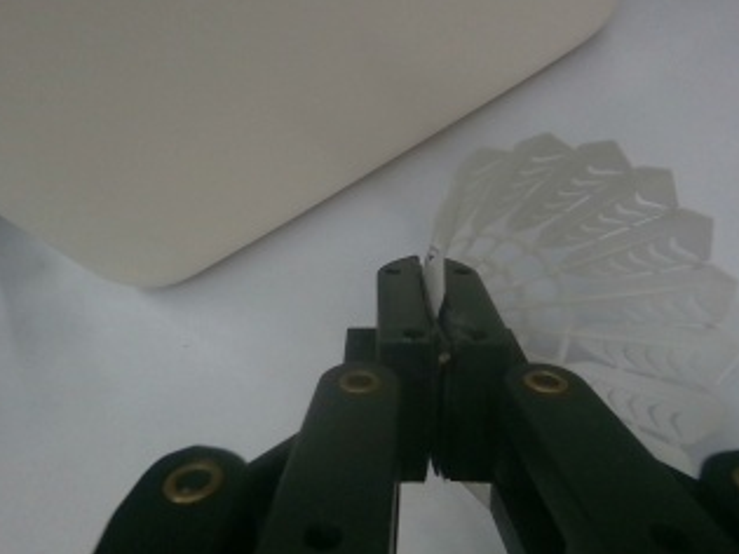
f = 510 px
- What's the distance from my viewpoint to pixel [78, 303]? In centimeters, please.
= 20.4
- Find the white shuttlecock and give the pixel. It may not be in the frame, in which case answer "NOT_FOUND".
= [592, 259]
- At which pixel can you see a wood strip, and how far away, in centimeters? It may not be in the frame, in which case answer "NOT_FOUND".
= NOT_FOUND
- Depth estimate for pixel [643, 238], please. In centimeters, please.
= 15.6
